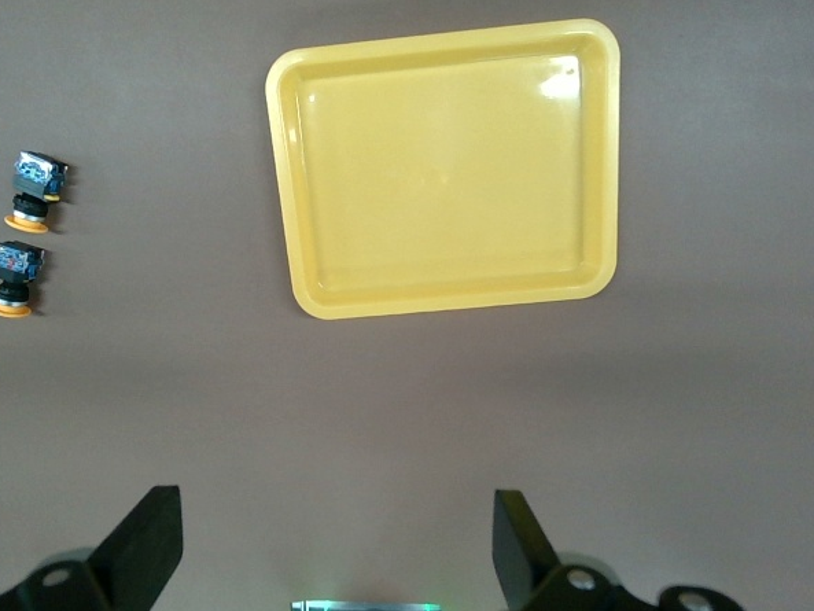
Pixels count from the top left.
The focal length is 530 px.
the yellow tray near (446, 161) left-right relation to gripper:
right
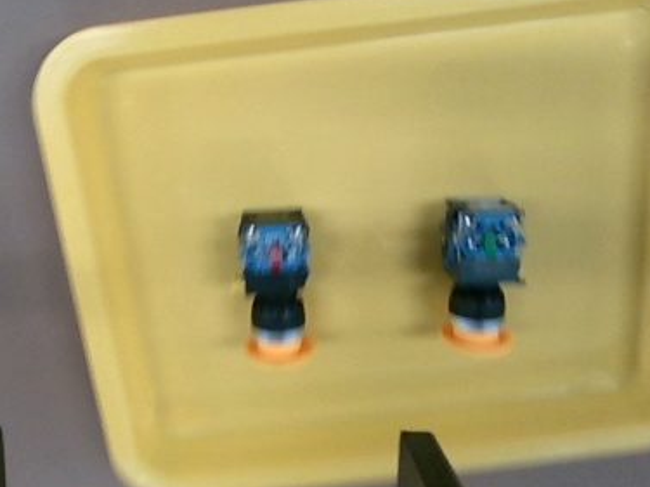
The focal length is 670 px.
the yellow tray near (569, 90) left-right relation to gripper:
right
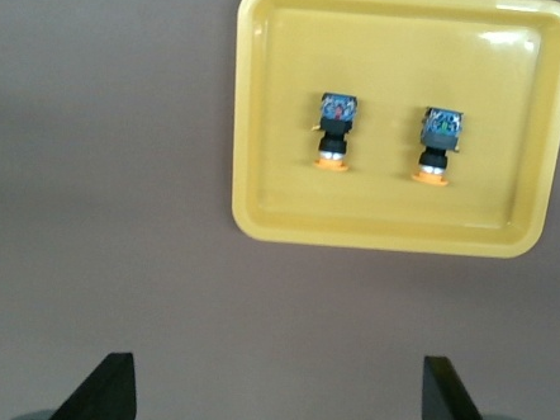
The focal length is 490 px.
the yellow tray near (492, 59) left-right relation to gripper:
right
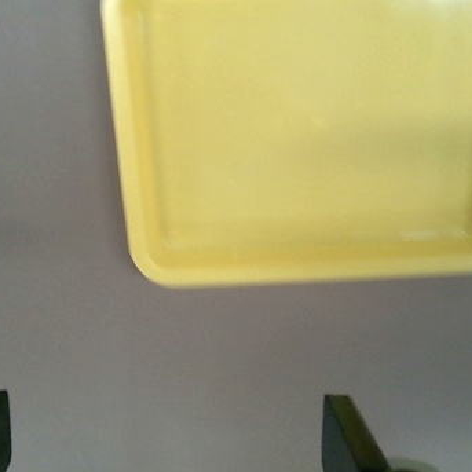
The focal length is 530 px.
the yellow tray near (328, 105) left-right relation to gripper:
right
